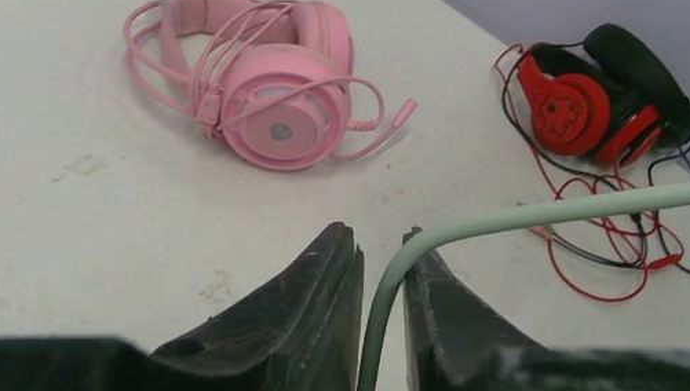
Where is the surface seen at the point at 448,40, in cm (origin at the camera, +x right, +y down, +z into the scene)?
(12.8, -19.1, 72.0)

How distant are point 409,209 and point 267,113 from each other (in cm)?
15.6

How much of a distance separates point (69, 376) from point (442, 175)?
0.542 metres

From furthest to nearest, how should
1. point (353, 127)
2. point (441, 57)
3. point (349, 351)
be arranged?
point (441, 57), point (353, 127), point (349, 351)

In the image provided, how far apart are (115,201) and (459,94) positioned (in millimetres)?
379

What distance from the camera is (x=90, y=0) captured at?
0.574 m

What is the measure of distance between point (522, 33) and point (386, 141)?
1.152 ft

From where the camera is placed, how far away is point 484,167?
0.589m

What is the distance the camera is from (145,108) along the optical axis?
51.2 cm

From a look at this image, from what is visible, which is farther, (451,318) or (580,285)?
(580,285)

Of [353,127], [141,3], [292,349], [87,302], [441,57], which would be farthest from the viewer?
[441,57]

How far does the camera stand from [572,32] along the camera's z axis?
0.757 metres

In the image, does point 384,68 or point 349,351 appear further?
point 384,68

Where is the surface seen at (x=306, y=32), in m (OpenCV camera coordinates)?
(-0.030, -0.132, 0.480)

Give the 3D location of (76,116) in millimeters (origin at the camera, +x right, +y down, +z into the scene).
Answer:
(-210, -63, 486)

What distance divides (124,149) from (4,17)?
0.578 feet

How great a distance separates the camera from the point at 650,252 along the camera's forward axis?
57.9cm

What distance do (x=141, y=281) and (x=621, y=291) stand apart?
1.348 ft

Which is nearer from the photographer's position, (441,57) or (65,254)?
(65,254)

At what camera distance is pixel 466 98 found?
2.145 feet

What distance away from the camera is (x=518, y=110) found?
2.176 ft

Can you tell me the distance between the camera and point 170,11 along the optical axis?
20.61 inches

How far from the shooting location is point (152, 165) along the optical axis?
47.8 cm
